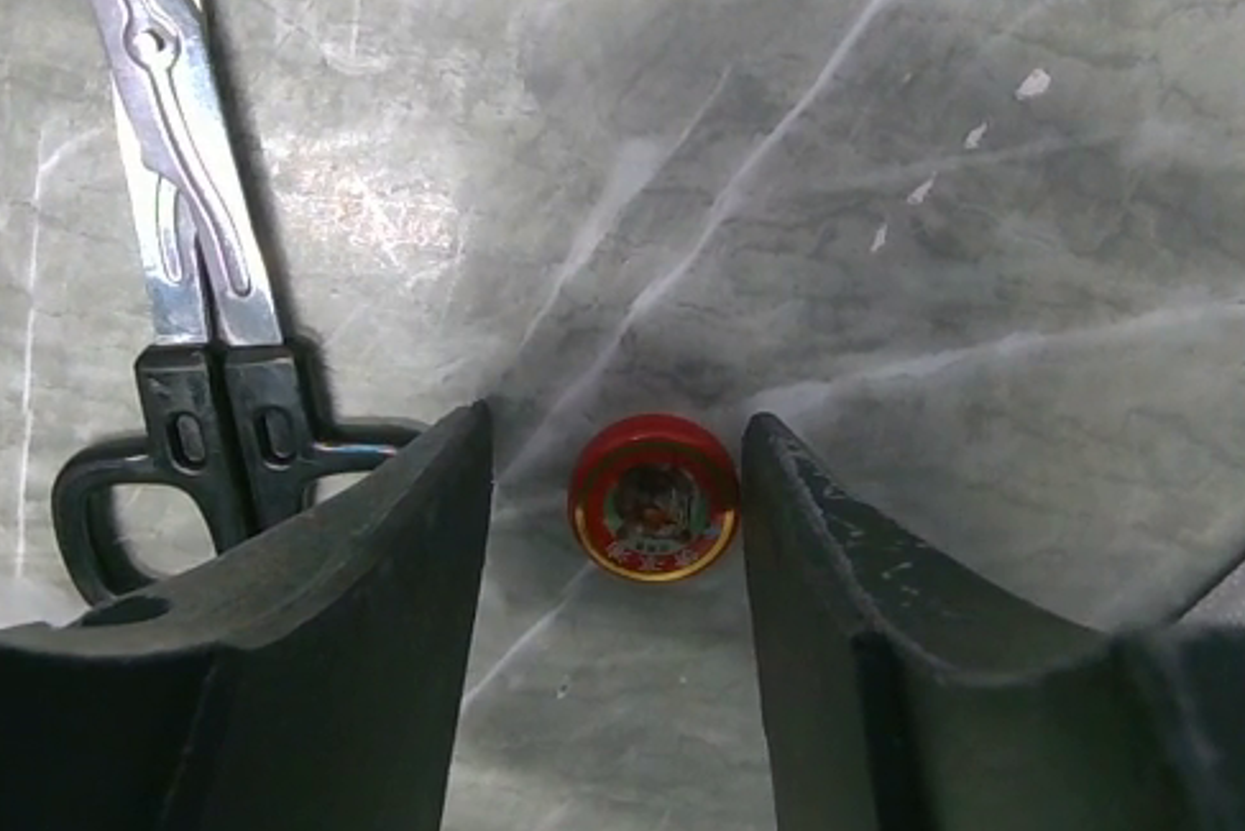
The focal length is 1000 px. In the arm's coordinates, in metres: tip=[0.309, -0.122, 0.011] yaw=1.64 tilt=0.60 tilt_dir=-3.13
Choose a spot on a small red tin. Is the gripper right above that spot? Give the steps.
Small red tin: at (653, 499)
Going straight down, the gripper lands at: (616, 429)
Error right in the picture ≈ 0.005 m
Error up in the picture ≈ -0.010 m
Picture right, in the arm's axes = (cos(yaw), sin(yaw)) = (cos(1.64), sin(1.64)) = (-0.069, 0.998)
Picture up, in the arm's axes = (-sin(yaw), cos(yaw)) = (-0.998, -0.069)
Move = error right × picture right + error up × picture up = 0.005 × (-0.069, 0.998) + (-0.010) × (-0.998, -0.069) = (0.010, 0.006) m
Goal = tip + move = (0.309, -0.122) + (0.010, 0.006) = (0.319, -0.116) m
Distance to move = √(0.010² + 0.006²) = 0.012 m
Lined up (within 0.02 m)? 0.012 < 0.02, so yes
